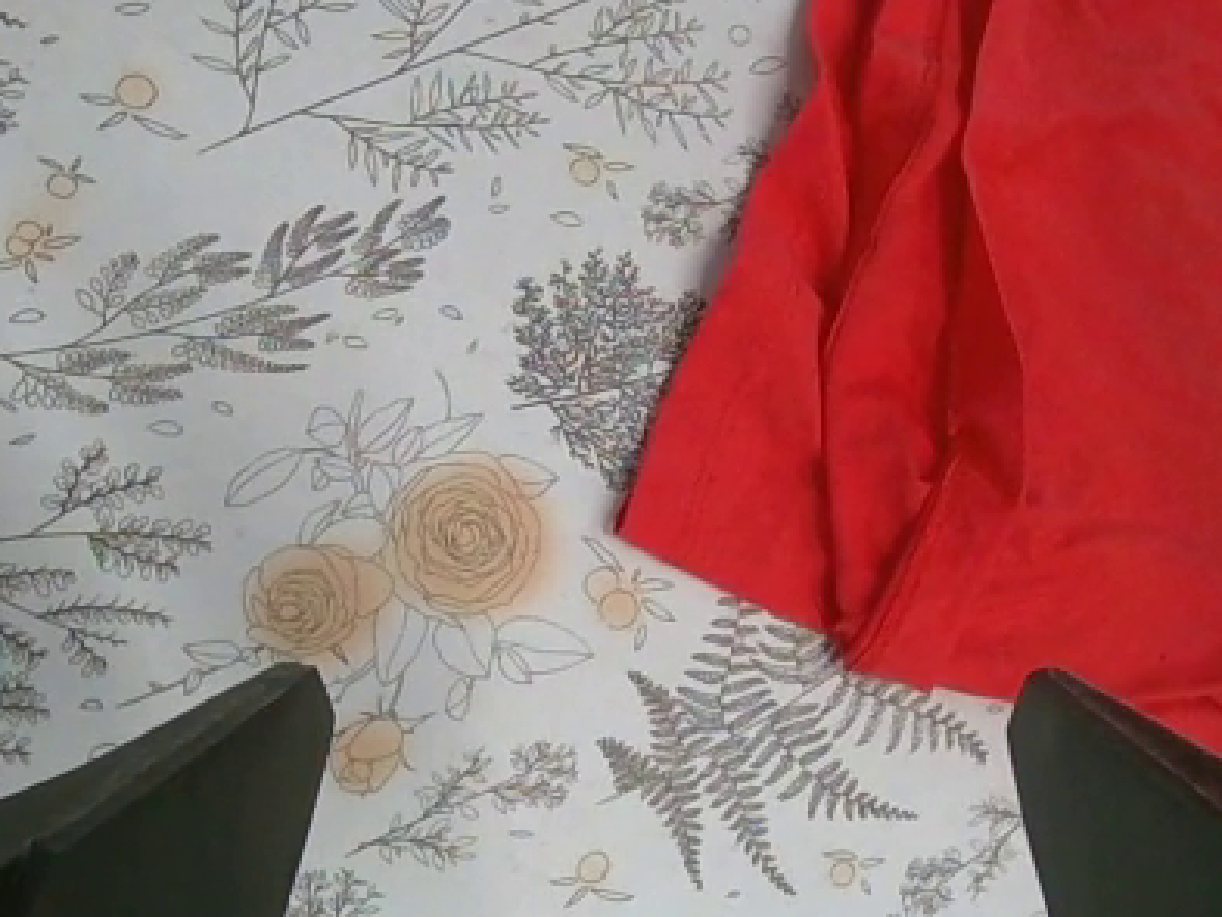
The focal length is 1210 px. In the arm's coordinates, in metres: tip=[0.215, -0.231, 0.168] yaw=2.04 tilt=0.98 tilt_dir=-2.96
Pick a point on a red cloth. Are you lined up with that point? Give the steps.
Red cloth: at (1036, 390)
Spot straight below the gripper: (416, 642)
Offset right in the image ≈ 0.165 m
Offset up in the image ≈ 0.070 m
Image right, in the arm's axes = (cos(yaw), sin(yaw)) = (cos(2.04), sin(2.04)) = (-0.452, 0.892)
Image up, in the arm's axes = (-sin(yaw), cos(yaw)) = (-0.892, -0.452)
Move = offset right · image right + offset up · image up = 0.165 · (-0.452, 0.892) + 0.070 · (-0.892, -0.452) = (-0.137, 0.116) m
Goal = tip + move = (0.215, -0.231) + (-0.137, 0.116) = (0.078, -0.115) m
Distance to move = √((-0.137)² + 0.116²) = 0.180 m
Lined up (within 0.02 m)? 0.180 ≥ 0.02, so no
